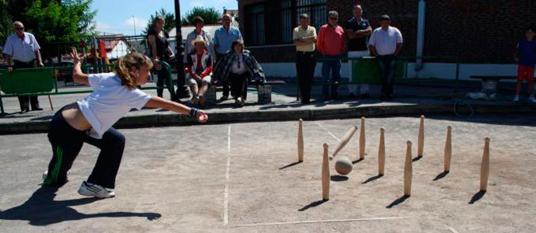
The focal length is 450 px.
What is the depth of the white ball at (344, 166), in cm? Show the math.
Endpoints: (334, 166), (353, 166)
Physical span ≈ 22.4 cm
Span in pixels = 353 - 334 = 19 px
Distance = focal length · physical span / span in pixels = 450 · 22.4 / 19 = 530.5 cm
